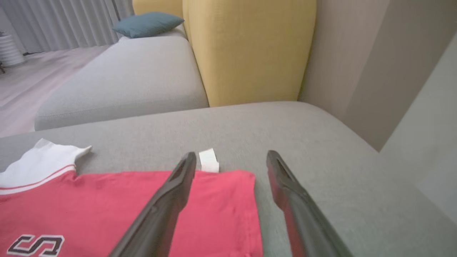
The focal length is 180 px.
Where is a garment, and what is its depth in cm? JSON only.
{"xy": [67, 218], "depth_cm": 20.1}
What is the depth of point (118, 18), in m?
2.798
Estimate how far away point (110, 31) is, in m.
2.862
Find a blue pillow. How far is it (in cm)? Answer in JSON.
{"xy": [145, 25], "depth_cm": 134.5}
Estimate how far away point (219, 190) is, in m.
0.229
